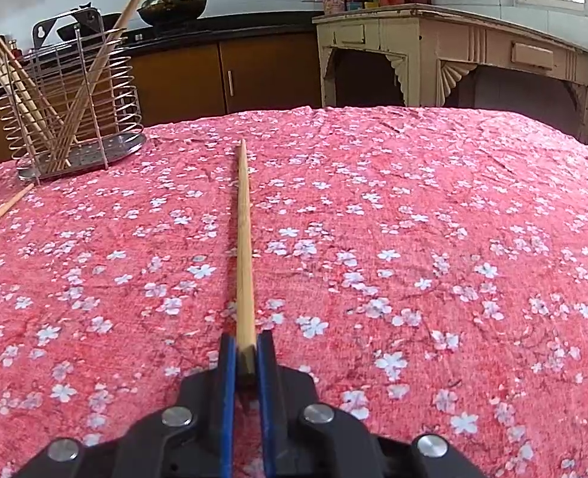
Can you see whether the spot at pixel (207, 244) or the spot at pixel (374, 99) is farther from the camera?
The spot at pixel (374, 99)
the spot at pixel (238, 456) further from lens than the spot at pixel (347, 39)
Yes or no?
No
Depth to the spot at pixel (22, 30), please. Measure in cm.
135.9 centimetres
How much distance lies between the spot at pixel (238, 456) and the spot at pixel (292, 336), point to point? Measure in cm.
5.3 centimetres
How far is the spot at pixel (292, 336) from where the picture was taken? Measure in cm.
13.8 centimetres
